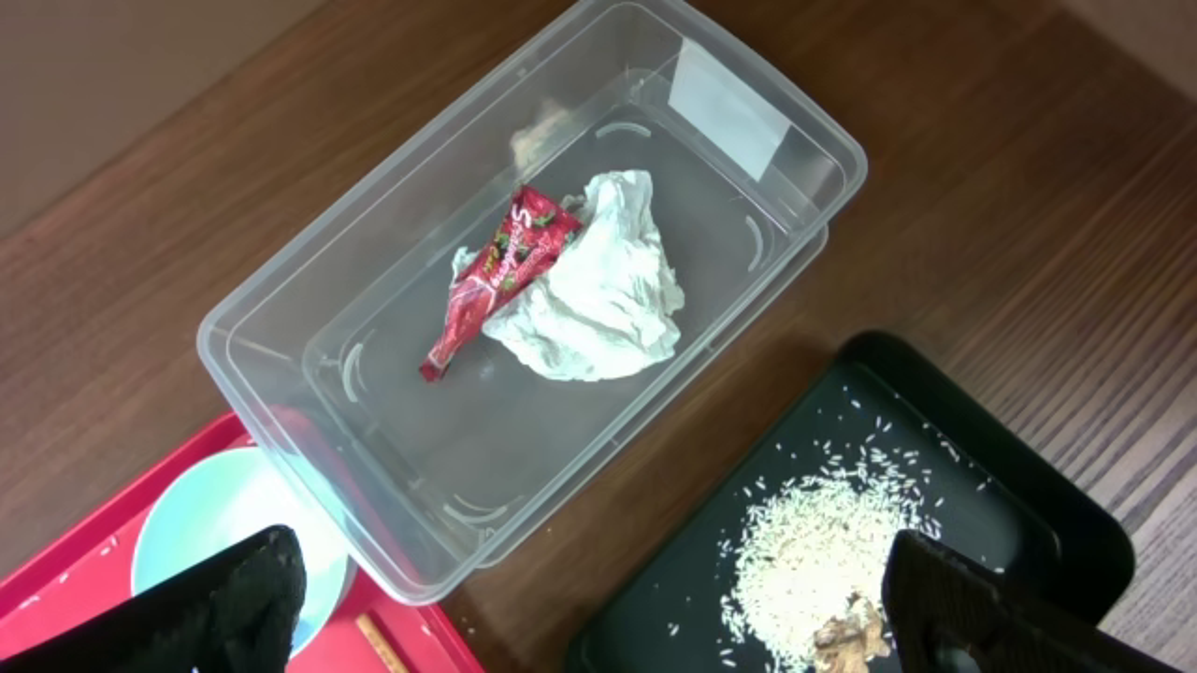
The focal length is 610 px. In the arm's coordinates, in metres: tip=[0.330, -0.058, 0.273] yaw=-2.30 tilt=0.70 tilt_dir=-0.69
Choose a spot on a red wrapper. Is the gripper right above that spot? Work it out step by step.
Red wrapper: at (537, 227)
Going straight down, the gripper lands at: (608, 518)
Error right in the picture: about -0.044 m
Error up in the picture: about 0.175 m
Picture right, in the arm's axes = (cos(yaw), sin(yaw)) = (cos(-2.30), sin(-2.30)) = (-0.666, -0.746)
Picture up, in the arm's axes = (-sin(yaw), cos(yaw)) = (0.746, -0.666)
Move = error right * picture right + error up * picture up = -0.044 * (-0.666, -0.746) + 0.175 * (0.746, -0.666) = (0.160, -0.084) m
Target = tip + move = (0.330, -0.058) + (0.160, -0.084) = (0.490, -0.142) m
Length of the move = sqrt(0.160^2 + (-0.084)^2) = 0.181 m
Lined up (within 0.02 m)? 0.181 >= 0.02, so no
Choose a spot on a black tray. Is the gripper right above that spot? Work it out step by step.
Black tray: at (1029, 526)
Going straight down, the gripper lands at: (608, 518)
Error right in the picture: about 0.253 m
Error up in the picture: about -0.003 m
Picture right, in the arm's axes = (cos(yaw), sin(yaw)) = (cos(-2.30), sin(-2.30)) = (-0.666, -0.746)
Picture up, in the arm's axes = (-sin(yaw), cos(yaw)) = (0.746, -0.666)
Move = error right * picture right + error up * picture up = 0.253 * (-0.666, -0.746) + (-0.003) * (0.746, -0.666) = (-0.171, -0.187) m
Target = tip + move = (0.330, -0.058) + (-0.171, -0.187) = (0.159, -0.245) m
Length of the move = sqrt((-0.171)^2 + (-0.187)^2) = 0.253 m
Lined up (within 0.02 m)? 0.253 >= 0.02, so no
